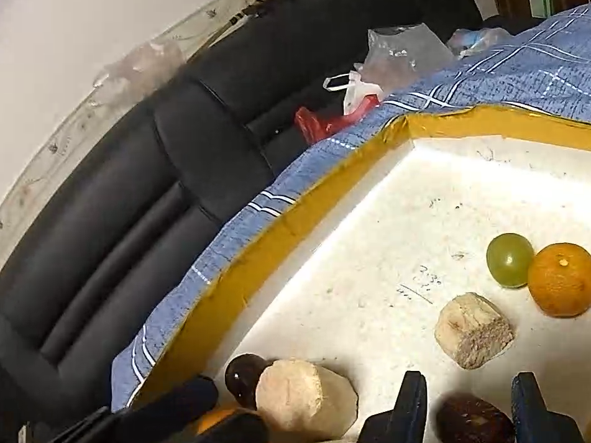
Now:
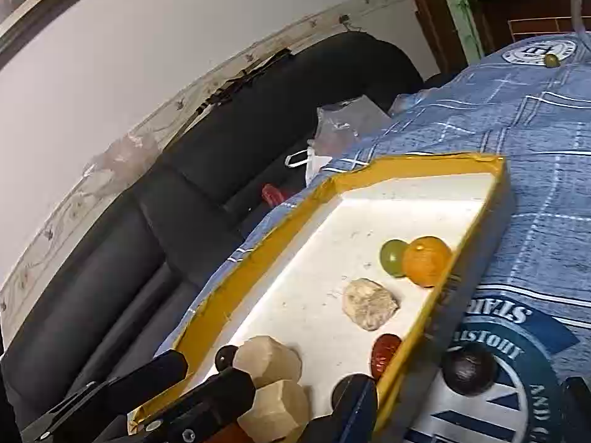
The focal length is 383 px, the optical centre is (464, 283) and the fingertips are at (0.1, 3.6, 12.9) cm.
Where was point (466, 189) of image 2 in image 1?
out of view
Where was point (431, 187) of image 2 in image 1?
[550, 159]
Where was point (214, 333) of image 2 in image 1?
[225, 324]
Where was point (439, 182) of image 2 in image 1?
[564, 155]
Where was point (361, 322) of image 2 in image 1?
[463, 359]
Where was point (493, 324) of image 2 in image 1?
out of view
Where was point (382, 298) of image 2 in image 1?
[497, 328]
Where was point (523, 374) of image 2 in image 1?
out of view
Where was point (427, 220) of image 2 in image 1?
[544, 204]
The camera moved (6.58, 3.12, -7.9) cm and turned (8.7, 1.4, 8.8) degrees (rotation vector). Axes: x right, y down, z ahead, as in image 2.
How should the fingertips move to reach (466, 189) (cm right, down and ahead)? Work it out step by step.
Match in image 1: out of view, so can't triangulate
Depth ≈ 28.9 cm
Right of the camera = (x − centre x) × depth / focal length = (466 − 464) × 28.9 / 383 = 0.2 cm
Down from the camera = (y − centre y) × depth / focal length = (189 − 283) × 28.9 / 383 = -7.1 cm
Offset = (right, down, depth) − fingertips = (0.2, -7.1, 28.9) − (0.1, 3.6, 12.9) = (0.1, -10.7, 16.0) cm
Is that point where the fingertips would close? no
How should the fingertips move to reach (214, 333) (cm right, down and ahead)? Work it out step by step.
Match in image 1: (225, 324)
Lens distortion: large, but it mostly cancels out here
Without the rotation = (225, 324) rotated by (-8.7, -1.4, -8.8) degrees = (217, 425)
Disparity in y = 425 − 333 = 92 px
Pixels from centre = 425 − 283 = 142 px
Depth = (focal length × move down − pixels from centre × move ahead) / disparity = (383 × 3.12 − 142 × (-7.9)) / 92 = (1194.96 − (-1121.8)) / 92 = 2316.76 / 92 = 25.2 cm
Right of the camera ≈ -19.7 cm
Down from the camera ≈ 4.0 cm
Offset = (right, down, depth) − fingertips = (-19.7, 4.0, 25.2) − (0.1, 3.6, 12.9) = (-19.8, 0.4, 12.3) cm
Is that point where the fingertips would close? no
